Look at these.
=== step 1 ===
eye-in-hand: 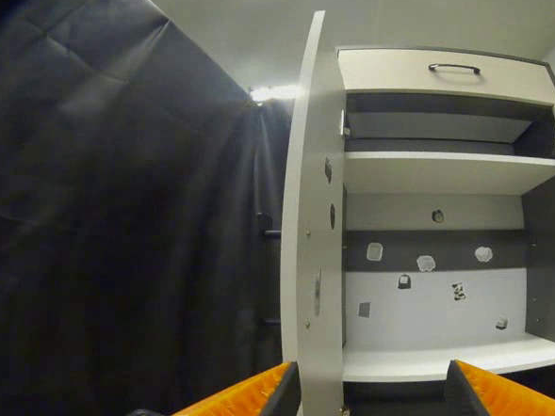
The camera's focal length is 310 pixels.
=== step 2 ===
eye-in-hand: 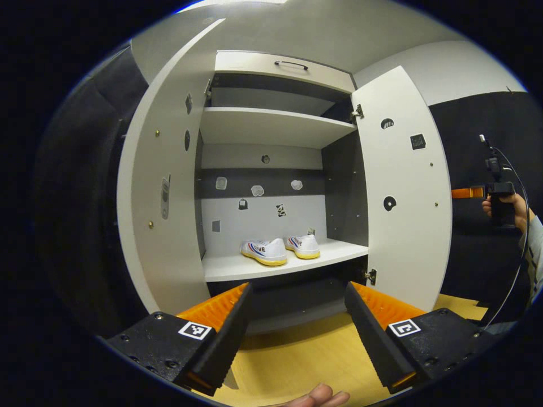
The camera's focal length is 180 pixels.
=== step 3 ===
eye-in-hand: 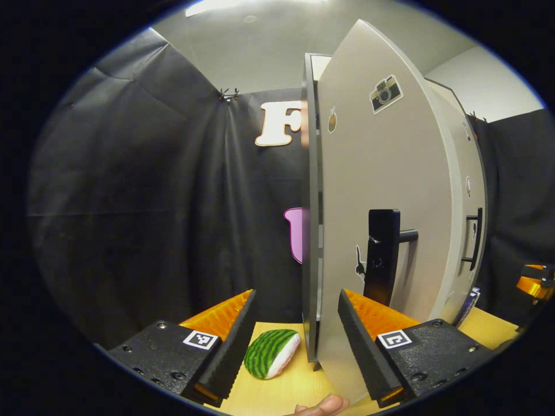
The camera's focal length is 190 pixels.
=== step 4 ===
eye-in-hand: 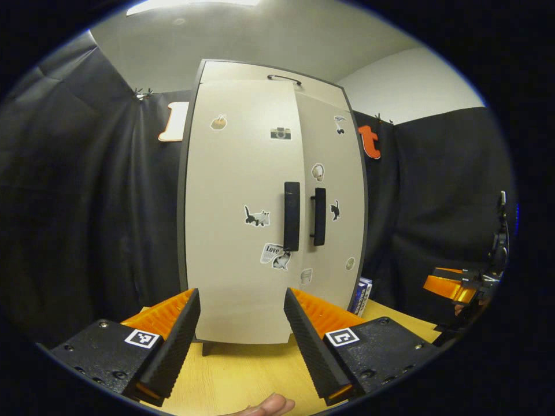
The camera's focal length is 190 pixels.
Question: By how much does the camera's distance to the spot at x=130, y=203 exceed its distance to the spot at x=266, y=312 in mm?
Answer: 347

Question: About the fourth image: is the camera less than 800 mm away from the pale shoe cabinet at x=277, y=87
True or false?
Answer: True

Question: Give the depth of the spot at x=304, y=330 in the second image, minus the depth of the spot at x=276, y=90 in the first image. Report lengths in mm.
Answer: -800

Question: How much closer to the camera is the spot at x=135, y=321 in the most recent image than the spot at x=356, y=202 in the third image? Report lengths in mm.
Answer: 154

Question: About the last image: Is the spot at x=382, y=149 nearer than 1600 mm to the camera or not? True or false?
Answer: True

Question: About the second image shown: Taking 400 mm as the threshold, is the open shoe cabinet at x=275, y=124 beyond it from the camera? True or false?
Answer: True

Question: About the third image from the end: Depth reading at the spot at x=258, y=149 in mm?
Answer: 677

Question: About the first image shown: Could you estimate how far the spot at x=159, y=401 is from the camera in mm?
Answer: 579

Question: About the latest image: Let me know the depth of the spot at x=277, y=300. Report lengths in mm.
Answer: 342

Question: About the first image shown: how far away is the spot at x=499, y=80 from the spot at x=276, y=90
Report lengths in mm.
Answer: 943

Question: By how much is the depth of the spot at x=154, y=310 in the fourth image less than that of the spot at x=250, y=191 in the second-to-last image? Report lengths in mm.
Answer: 772

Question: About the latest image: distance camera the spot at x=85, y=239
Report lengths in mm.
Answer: 370

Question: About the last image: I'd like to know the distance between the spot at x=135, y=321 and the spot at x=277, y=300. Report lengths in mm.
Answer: 331

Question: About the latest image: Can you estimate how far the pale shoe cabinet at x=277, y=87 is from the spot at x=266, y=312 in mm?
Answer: 601

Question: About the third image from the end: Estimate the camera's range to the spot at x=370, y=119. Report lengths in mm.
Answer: 448

